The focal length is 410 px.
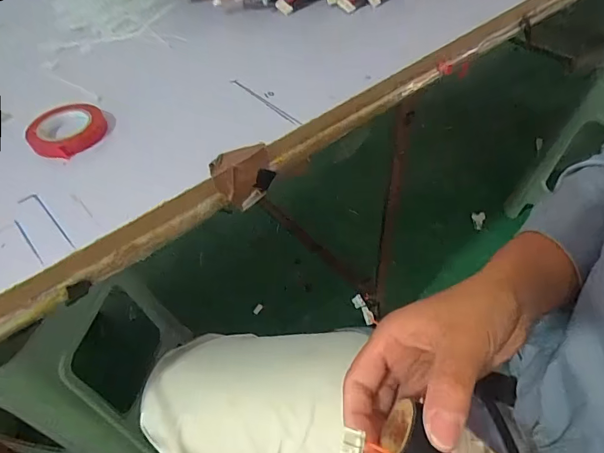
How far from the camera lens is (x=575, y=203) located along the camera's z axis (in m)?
0.310

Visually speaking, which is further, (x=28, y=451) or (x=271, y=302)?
(x=271, y=302)

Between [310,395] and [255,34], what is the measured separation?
1.531 ft

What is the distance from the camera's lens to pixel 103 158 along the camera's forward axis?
628 millimetres

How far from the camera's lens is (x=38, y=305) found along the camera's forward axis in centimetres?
26.6

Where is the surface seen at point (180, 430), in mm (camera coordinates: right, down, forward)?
(-120, 202, 407)

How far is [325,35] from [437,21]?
191 mm

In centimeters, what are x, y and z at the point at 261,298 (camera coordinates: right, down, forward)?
(-10.9, 19.3, 110.5)

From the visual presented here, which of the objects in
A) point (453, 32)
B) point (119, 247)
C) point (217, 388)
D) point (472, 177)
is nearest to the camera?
point (119, 247)

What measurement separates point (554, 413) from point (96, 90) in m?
0.589

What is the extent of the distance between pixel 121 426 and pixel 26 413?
0.565 feet

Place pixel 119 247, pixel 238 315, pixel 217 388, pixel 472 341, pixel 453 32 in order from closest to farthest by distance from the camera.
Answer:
pixel 472 341 → pixel 119 247 → pixel 217 388 → pixel 453 32 → pixel 238 315

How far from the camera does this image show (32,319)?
268mm

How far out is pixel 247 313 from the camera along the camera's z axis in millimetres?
1099

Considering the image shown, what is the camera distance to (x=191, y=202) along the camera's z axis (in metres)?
0.307

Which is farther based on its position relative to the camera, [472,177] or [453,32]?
[472,177]

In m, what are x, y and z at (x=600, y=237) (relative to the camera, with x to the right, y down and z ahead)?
(0.208, 0.008, 0.287)

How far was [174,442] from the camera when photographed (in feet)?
1.345

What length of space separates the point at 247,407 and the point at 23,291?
228 millimetres

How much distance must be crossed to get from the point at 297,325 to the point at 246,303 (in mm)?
153

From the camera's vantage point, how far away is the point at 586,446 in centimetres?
22.9

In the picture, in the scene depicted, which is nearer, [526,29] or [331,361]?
[331,361]

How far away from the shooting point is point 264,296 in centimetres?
110.6
